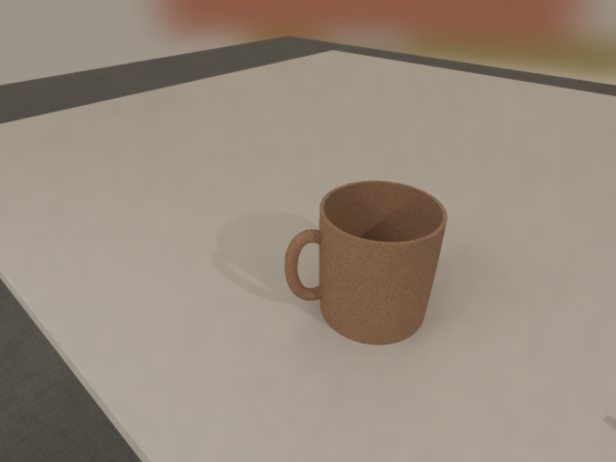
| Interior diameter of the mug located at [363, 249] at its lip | 8.4cm |
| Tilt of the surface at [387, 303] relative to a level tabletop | 89° |
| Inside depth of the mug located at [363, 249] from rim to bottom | 8.8cm |
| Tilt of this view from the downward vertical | 57° |
